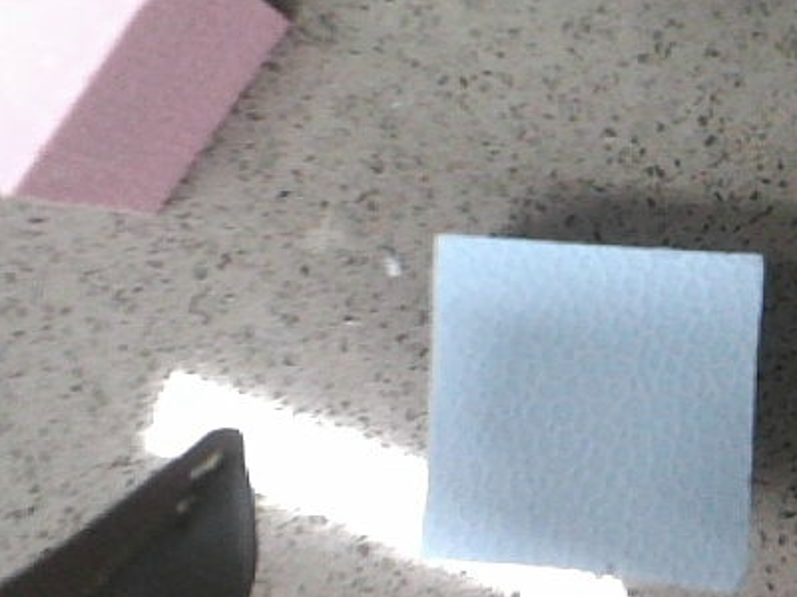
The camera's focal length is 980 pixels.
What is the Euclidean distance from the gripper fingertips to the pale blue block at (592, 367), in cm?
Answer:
5.4
